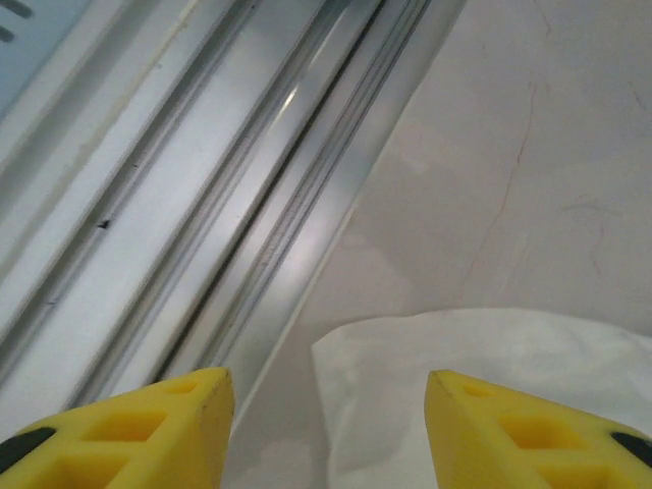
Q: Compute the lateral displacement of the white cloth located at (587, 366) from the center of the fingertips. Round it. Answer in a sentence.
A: That's 11 centimetres to the right.
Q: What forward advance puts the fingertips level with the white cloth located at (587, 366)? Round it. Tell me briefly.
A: Something like 6 centimetres.
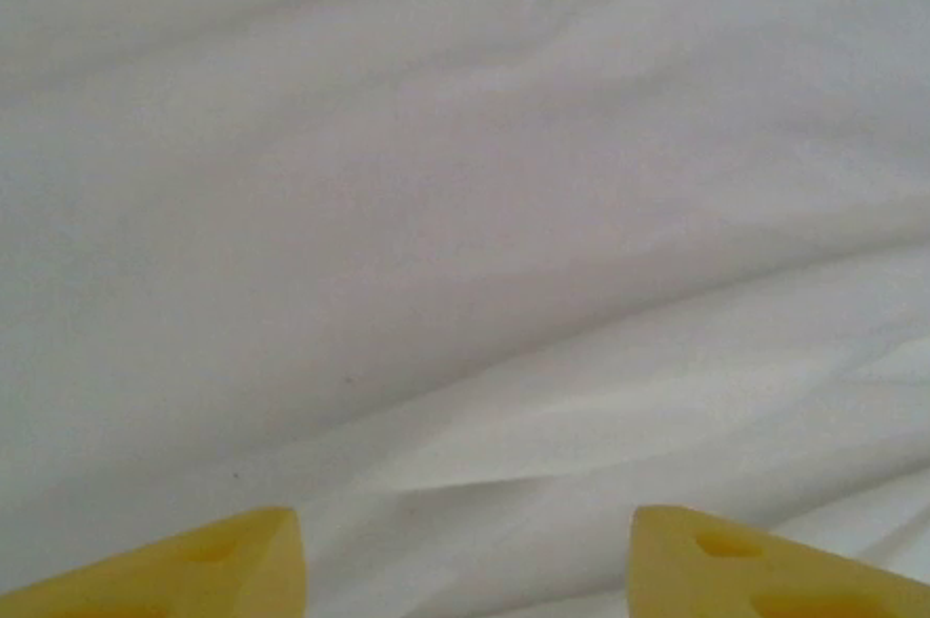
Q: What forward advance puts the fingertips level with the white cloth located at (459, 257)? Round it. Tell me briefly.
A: Something like 9 centimetres.
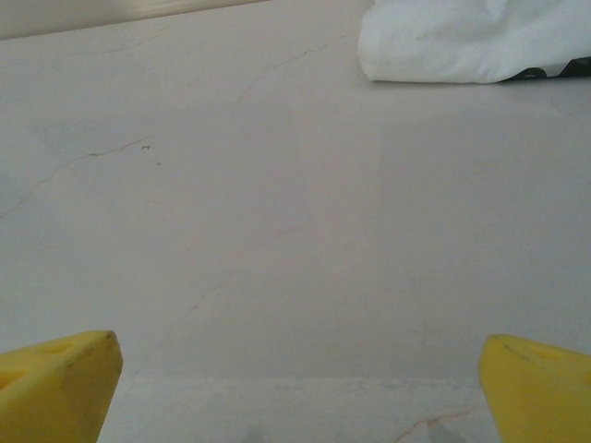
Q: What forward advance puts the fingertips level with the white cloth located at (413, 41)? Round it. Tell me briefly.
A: Something like 20 centimetres.
